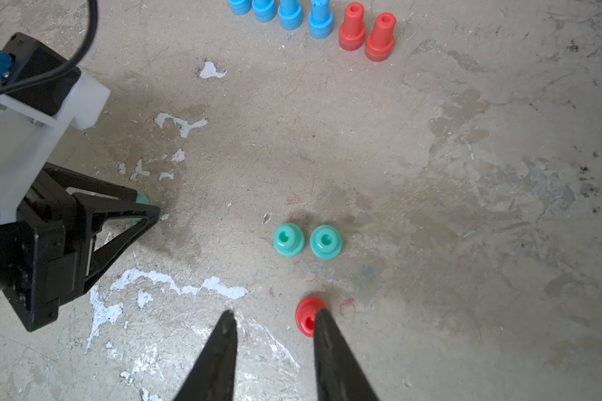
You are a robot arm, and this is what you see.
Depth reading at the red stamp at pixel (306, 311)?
about 19.3 cm
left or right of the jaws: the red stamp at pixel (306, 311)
right
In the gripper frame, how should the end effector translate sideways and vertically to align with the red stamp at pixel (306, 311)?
right 2.3 cm, down 8.2 cm
